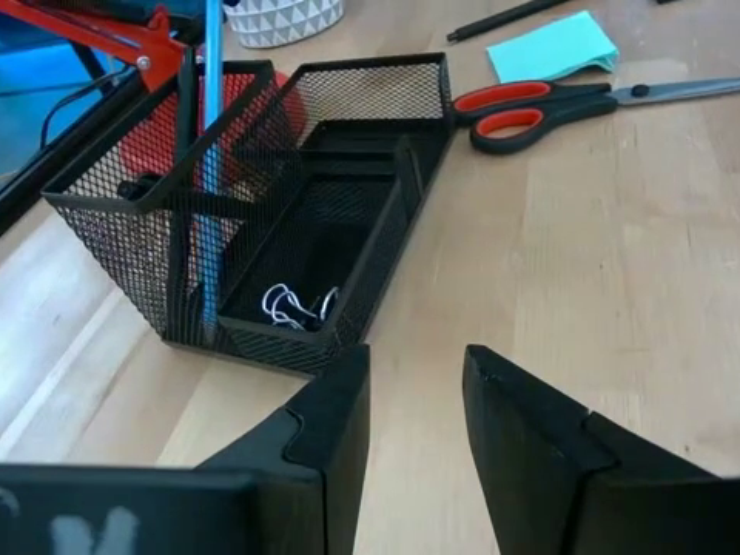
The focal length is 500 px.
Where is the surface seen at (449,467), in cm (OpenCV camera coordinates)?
(2.9, 7.0, 18.2)

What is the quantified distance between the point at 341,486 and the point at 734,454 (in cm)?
16.1

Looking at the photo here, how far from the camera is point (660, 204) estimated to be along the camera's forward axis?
0.25 m

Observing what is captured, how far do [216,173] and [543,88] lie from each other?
0.23 meters

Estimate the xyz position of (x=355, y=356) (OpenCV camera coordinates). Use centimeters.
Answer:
(-0.3, 1.5, 9.7)

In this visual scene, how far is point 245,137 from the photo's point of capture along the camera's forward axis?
8.74 inches

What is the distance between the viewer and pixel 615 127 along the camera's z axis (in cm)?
30.3

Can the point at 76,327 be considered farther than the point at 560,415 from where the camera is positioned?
Yes

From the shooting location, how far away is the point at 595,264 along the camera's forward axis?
235mm

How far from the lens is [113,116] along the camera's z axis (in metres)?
0.47

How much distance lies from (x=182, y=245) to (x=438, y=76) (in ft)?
0.62

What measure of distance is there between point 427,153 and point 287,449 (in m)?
0.28

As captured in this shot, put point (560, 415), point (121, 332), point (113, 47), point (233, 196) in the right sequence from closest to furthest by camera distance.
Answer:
1. point (560, 415)
2. point (233, 196)
3. point (121, 332)
4. point (113, 47)

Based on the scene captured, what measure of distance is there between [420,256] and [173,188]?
0.423ft

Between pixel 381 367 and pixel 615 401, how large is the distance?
0.304 feet

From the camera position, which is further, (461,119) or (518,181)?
(461,119)

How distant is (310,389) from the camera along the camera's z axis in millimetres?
81

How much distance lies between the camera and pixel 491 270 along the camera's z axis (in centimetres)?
24.6

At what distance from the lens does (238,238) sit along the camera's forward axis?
0.770 feet

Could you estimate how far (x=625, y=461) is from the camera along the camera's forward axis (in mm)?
59

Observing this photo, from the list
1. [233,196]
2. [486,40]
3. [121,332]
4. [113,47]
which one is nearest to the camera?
[233,196]

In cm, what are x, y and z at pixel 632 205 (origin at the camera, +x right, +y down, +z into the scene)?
(13.4, -3.6, 25.6)

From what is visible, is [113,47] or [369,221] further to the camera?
[113,47]
